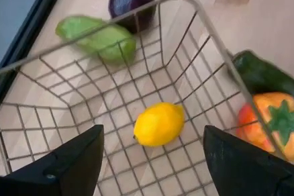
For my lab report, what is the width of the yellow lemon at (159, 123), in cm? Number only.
6.3
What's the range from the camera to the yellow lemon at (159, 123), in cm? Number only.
26.5
